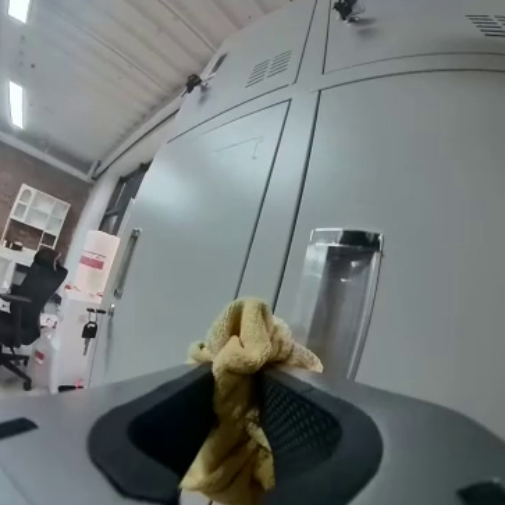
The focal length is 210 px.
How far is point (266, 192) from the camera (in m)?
0.162
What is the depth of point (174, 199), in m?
0.254
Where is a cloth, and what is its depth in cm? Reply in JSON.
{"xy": [239, 390], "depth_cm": 10.4}
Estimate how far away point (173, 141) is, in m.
0.333
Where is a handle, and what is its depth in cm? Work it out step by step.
Pixel: (340, 298)
Edges: (298, 293), (372, 307)
Size in pixels = sqrt((372 - 298)^2 + (307 - 293)^2) = 75 px
Physical size: about 4.2 cm
Depth = focal length * physical size / size in pixels = 210 * 4.2 / 75 = 11.8 cm
